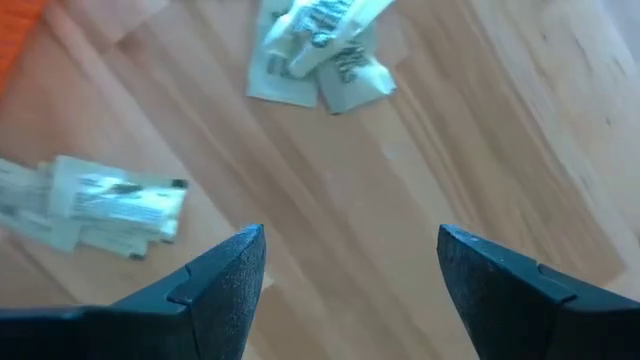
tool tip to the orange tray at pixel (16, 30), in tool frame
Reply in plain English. 14.8 cm to the left, 6.8 cm up and 6.2 cm forward from the fingertips.
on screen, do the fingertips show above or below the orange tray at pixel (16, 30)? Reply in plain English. In the photo, the fingertips are below the orange tray at pixel (16, 30).
